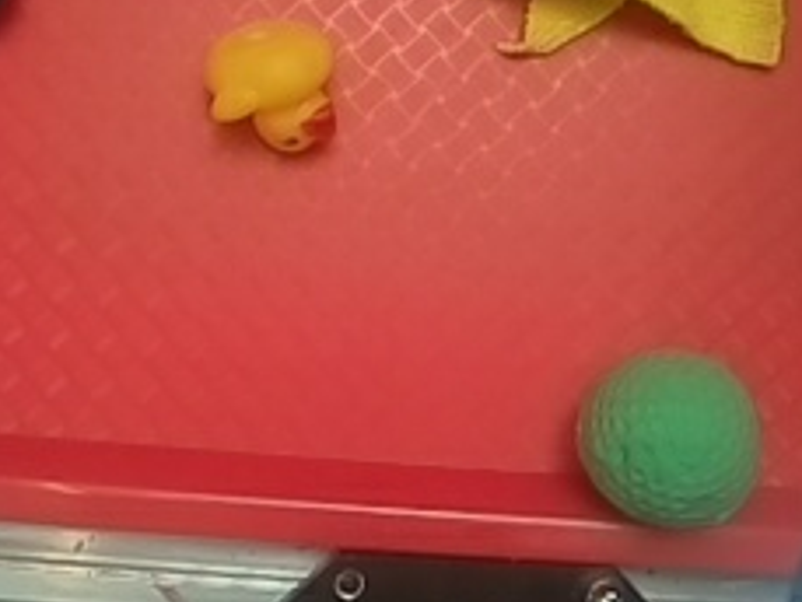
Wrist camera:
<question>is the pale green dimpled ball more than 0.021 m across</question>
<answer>Yes</answer>
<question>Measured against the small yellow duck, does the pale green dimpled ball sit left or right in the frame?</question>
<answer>right</answer>
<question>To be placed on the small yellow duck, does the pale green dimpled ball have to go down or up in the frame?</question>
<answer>up</answer>
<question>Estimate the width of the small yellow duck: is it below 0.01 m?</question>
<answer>No</answer>
